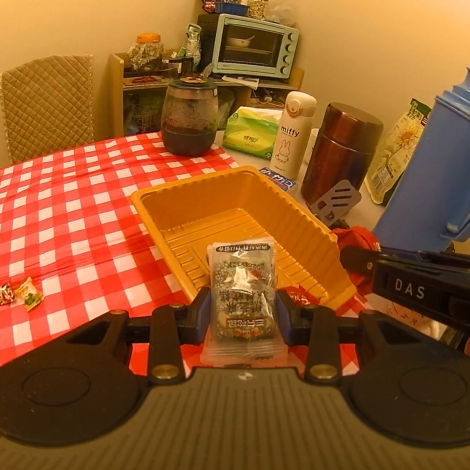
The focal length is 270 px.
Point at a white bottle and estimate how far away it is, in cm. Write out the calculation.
Location: (293, 136)
Edge pixels: (278, 131), (308, 138)
Size in the image = sqrt((308 - 278)^2 + (138 - 131)^2) = 31 px
Actual size: about 6.2 cm
Distance = focal length * actual size / size in the image = 270 * 6.2 / 31 = 54.0 cm
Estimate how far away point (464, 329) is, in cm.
7.9
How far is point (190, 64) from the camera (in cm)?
105.1
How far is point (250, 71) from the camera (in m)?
1.150
